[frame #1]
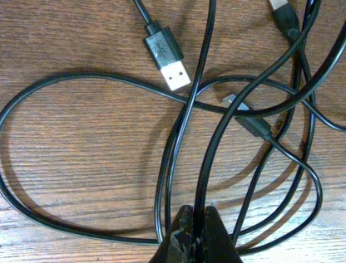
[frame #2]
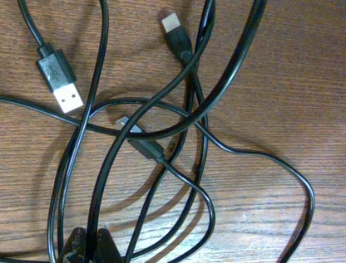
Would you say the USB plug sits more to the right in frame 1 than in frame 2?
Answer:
Yes
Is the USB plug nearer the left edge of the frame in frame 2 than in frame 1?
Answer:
Yes
